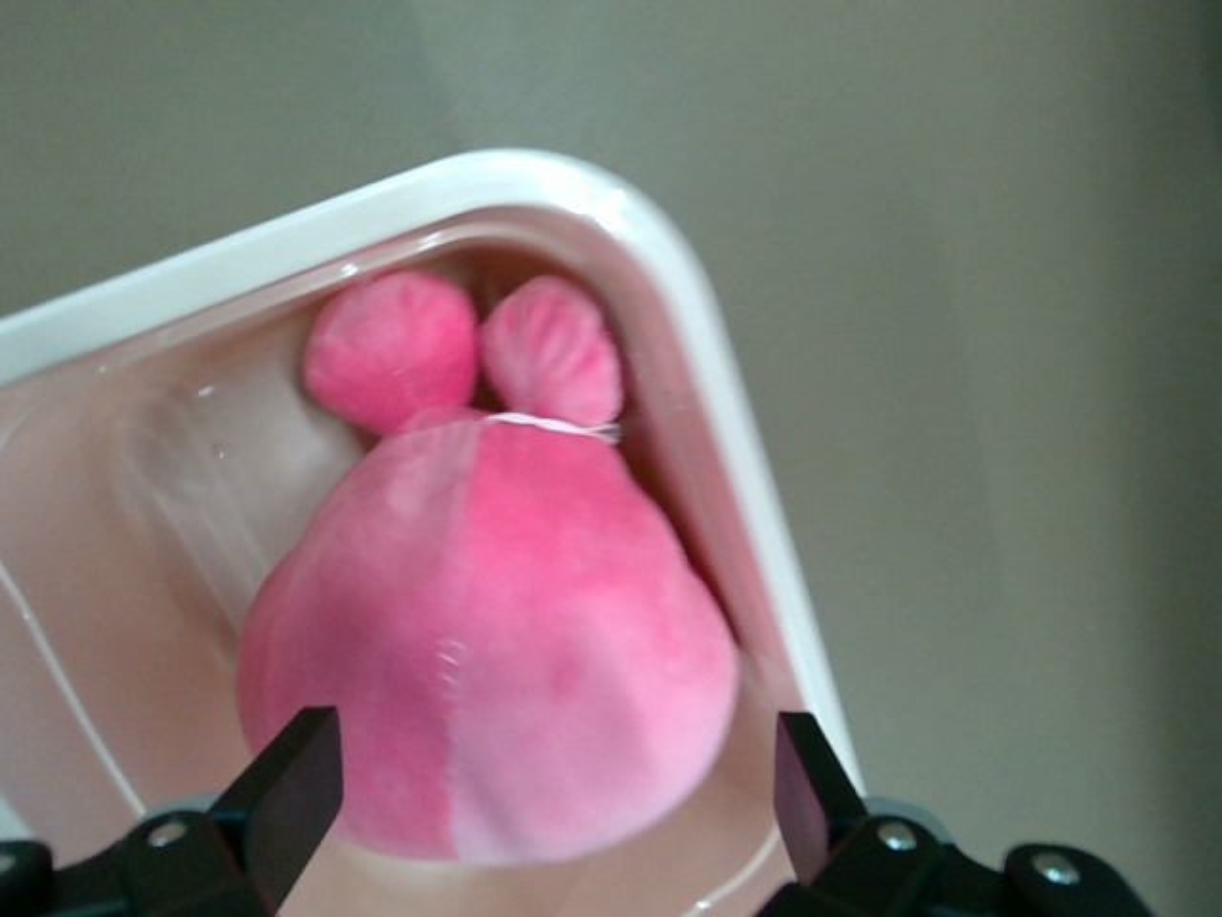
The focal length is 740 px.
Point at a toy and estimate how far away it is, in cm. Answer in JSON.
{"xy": [506, 625], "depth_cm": 20.5}
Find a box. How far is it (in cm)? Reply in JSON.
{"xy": [167, 453], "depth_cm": 30.1}
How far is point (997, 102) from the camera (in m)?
0.381
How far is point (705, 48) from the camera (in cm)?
33.2
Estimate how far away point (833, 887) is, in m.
0.093
